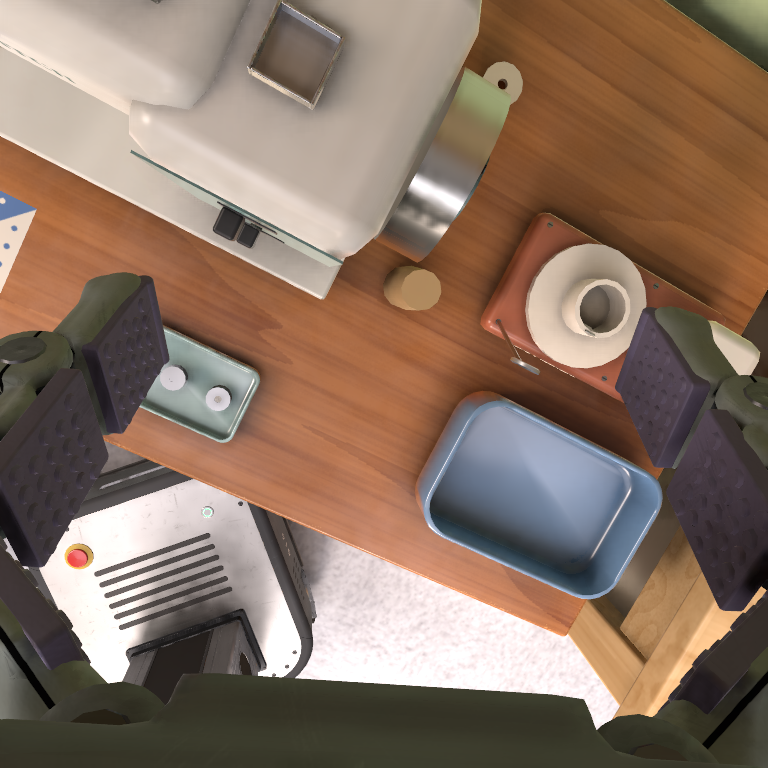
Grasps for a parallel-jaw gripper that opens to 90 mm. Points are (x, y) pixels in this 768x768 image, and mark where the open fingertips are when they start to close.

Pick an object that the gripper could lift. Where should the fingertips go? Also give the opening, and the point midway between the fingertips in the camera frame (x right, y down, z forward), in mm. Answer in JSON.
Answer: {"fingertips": [[191, 399], [247, 393]], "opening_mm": 47, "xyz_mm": [-141, 11, 521]}

